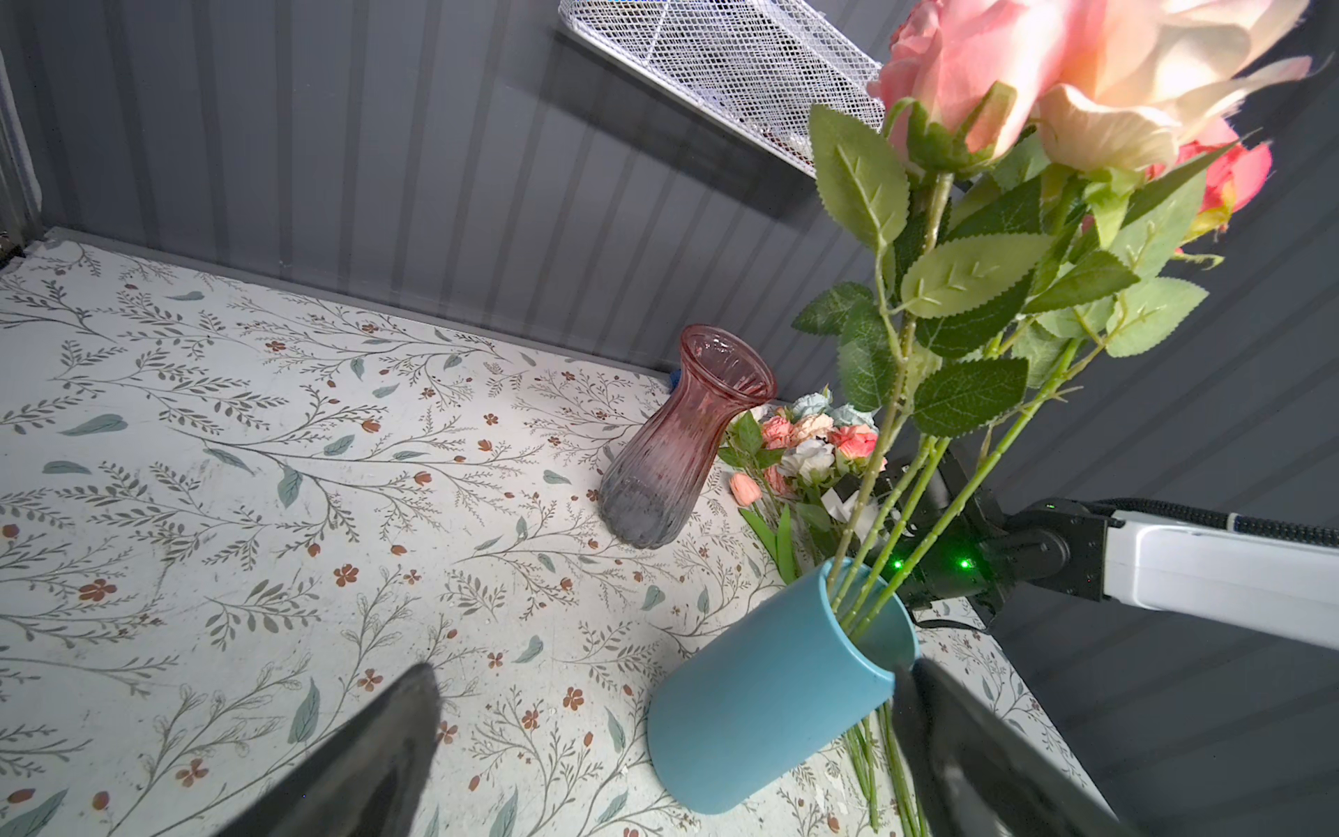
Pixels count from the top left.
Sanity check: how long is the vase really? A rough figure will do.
Roughly 218 mm at its longest.
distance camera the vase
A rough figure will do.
It's roughly 280 mm from the lens.
